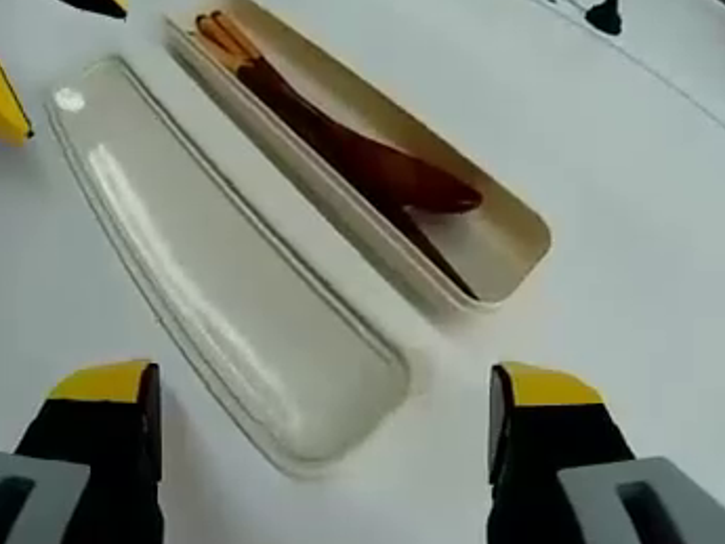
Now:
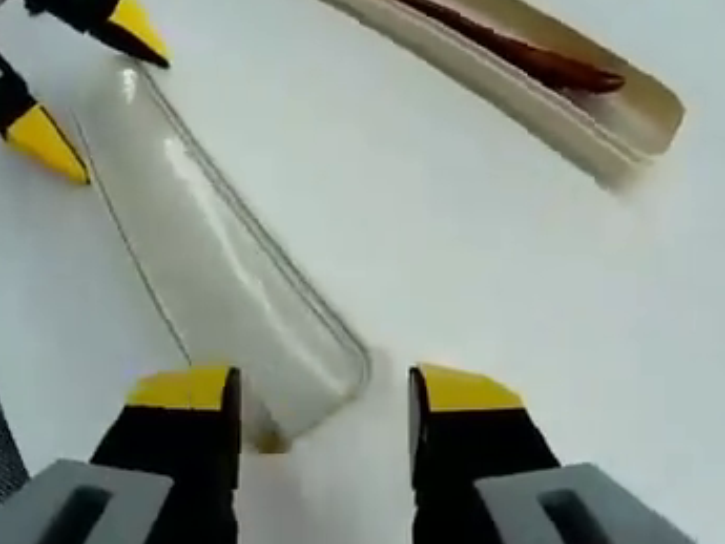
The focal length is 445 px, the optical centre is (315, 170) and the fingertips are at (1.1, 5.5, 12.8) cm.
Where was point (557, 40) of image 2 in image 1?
[420, 144]
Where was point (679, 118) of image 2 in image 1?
[544, 250]
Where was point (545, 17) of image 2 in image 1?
[406, 116]
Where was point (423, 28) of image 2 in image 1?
[257, 114]
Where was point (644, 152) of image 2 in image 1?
[481, 299]
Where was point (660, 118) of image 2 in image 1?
[525, 244]
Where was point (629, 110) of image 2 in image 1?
[489, 231]
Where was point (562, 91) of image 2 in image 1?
[399, 211]
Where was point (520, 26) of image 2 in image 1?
[379, 122]
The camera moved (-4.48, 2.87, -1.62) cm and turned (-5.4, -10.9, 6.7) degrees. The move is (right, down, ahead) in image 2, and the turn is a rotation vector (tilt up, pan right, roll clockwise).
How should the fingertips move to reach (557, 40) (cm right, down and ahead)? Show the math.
In image 1: (420, 144)
Lens distortion: too large to triangulate
Depth by eye ≈ 19.1 cm
Right of the camera ≈ 12.0 cm
Down from the camera ≈ -6.4 cm
From the fingertips = (right, down, depth) - fingertips = (12.0, -6.4, 19.1) - (1.1, 5.5, 12.8) = (10.9, -11.9, 6.3) cm
Is that point where the fingertips would close? no
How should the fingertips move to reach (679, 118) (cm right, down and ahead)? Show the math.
In image 1: (544, 250)
Lens distortion: too large to triangulate
Depth by eye ≈ 14.2 cm
Right of the camera ≈ 15.5 cm
Down from the camera ≈ -2.2 cm
From the fingertips = (right, down, depth) - fingertips = (15.5, -2.2, 14.2) - (1.1, 5.5, 12.8) = (14.4, -7.7, 1.4) cm
Is that point where the fingertips would close? no
